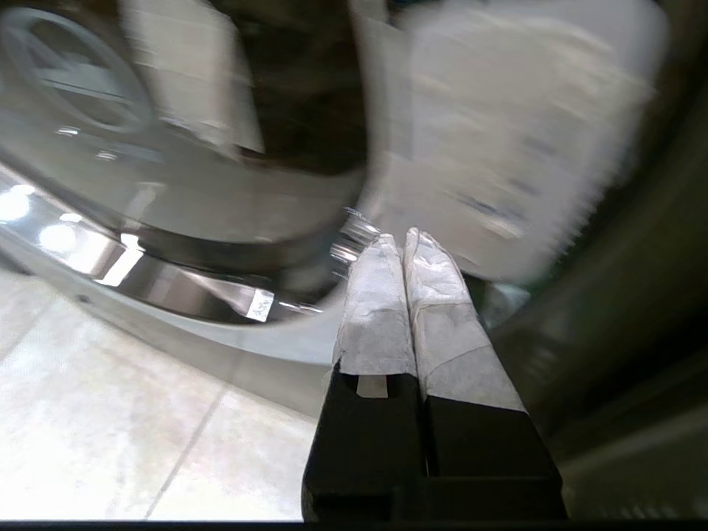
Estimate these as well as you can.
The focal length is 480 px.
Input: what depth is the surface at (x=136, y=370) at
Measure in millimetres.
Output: ~752 millimeters
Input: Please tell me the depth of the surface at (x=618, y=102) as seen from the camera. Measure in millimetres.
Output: ~113 millimeters
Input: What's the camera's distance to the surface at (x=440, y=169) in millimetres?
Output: ~149 millimeters
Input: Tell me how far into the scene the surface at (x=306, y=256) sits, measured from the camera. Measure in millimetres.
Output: ~255 millimeters
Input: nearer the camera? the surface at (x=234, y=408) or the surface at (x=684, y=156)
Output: the surface at (x=684, y=156)
